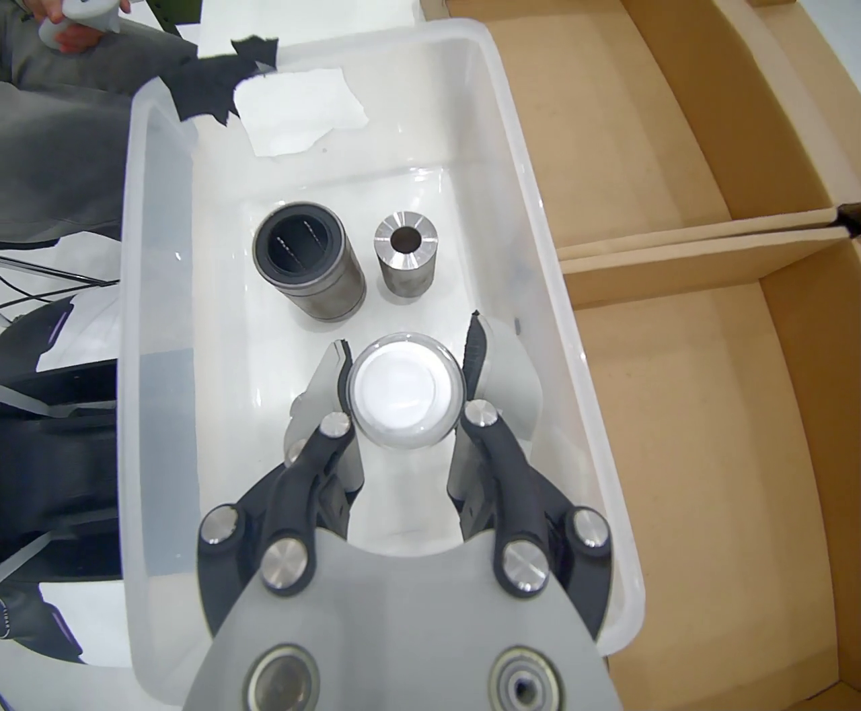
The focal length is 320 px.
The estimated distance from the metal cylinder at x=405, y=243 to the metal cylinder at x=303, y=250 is 3 in.
